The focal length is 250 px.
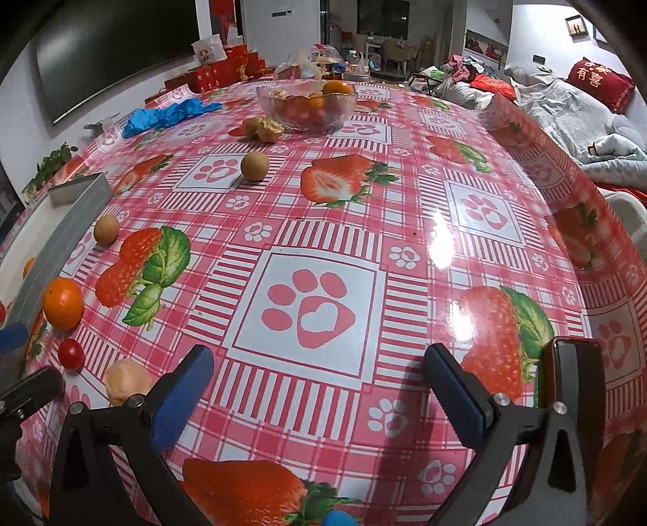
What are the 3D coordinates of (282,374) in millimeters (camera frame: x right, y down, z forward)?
(-16, 45, 109)

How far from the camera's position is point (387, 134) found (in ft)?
0.850

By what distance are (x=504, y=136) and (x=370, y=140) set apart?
28.3 cm

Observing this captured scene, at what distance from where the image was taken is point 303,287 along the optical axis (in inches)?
5.37

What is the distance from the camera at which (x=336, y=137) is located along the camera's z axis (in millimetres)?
251

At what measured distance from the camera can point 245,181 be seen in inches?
7.86

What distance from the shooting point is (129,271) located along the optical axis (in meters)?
0.146

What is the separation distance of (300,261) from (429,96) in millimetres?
542

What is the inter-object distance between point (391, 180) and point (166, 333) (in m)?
0.204

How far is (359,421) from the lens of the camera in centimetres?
9.5

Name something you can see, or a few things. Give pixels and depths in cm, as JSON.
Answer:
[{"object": "wrinkled tan walnut", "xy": [125, 380], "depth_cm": 8.5}]

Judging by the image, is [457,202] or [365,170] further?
[365,170]

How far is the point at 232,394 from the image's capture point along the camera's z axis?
0.102 m

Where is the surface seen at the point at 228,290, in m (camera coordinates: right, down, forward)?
(-0.050, 0.008, 0.136)

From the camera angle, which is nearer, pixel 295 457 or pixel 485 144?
pixel 295 457

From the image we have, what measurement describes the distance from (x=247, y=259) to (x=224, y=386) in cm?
7.7

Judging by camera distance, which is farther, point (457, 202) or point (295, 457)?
point (457, 202)

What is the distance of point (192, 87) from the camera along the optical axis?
1.333 m
